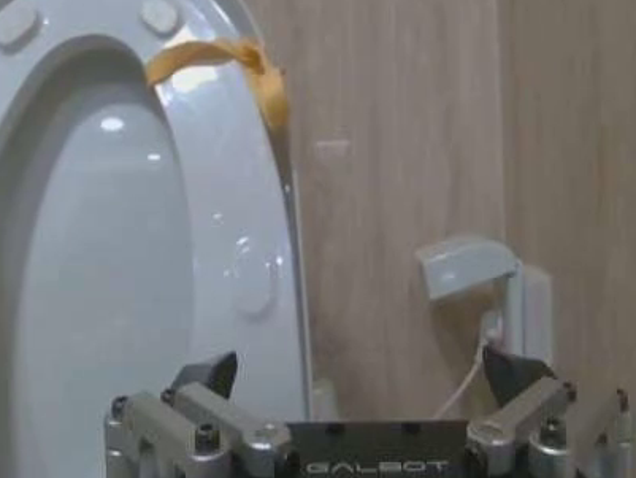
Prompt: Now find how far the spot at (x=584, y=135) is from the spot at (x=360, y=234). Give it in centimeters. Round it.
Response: 30 cm or so.

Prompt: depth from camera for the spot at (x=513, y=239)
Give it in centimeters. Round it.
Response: Around 69 cm.

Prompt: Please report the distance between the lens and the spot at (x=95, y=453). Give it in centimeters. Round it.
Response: About 45 cm.

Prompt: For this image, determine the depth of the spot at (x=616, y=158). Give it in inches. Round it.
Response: I'd estimate 18 in.

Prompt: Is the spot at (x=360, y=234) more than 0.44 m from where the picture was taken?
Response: yes

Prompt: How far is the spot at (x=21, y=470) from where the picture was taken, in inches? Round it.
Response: Somewhere near 18 in.

